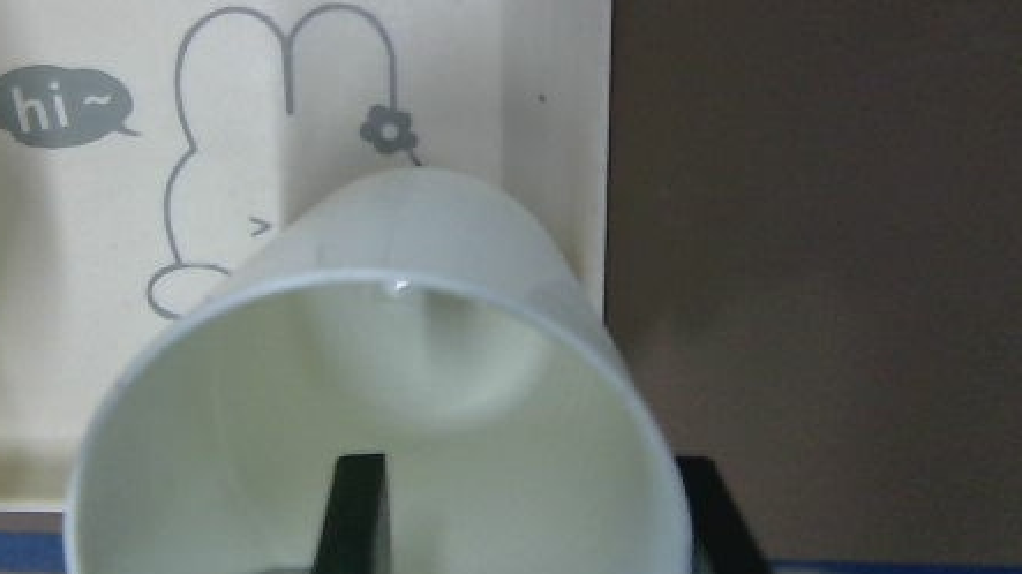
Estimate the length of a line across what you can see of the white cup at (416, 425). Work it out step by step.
Physical size: about 6.9 cm
Edges: (91, 425), (656, 425)
Apparent size = 656 - 91 = 565 px
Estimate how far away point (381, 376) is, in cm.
21.8
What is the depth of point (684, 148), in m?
0.205
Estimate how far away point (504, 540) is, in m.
0.180
